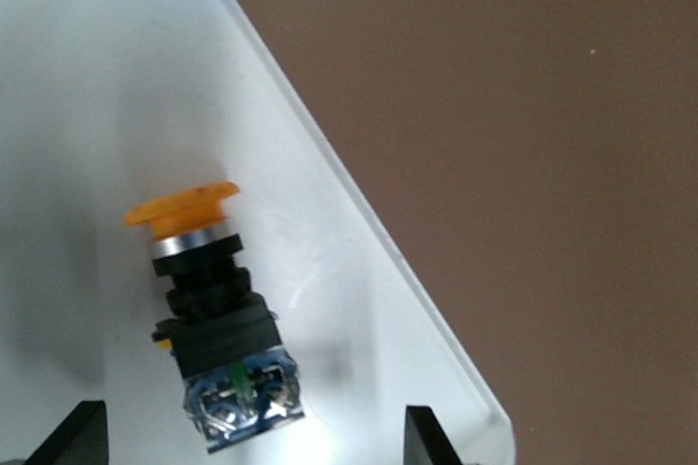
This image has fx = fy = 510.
I need to line up with the button at [206, 309]. How far sideways, in m? Number only. Count right as positive. -0.018
how far is the button at [206, 309] off the gripper line vertically in the hand cam
Report lengths in m. Number only. Count up as positive. +0.034
How much more must the gripper move forward for its fingers to be level with the button at [206, 309], in m? Number only. 0.006
